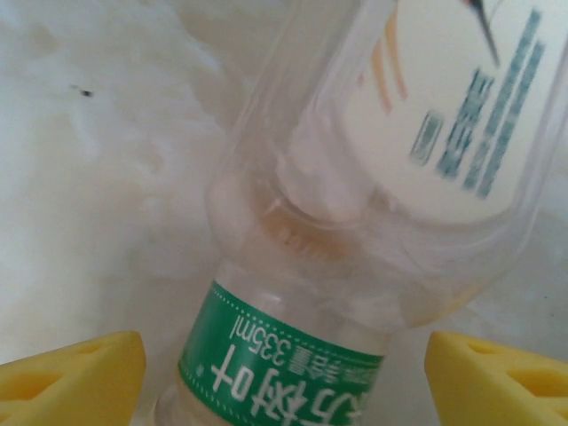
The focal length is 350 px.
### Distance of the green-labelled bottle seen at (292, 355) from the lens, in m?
0.074 m.

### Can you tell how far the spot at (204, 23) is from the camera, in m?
0.117 m.

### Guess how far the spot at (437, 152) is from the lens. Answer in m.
0.111 m.

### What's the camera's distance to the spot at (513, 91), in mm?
118 mm.

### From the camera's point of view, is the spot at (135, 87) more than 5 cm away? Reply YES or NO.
YES.

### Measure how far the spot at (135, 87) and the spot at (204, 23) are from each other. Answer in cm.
3.2 cm.

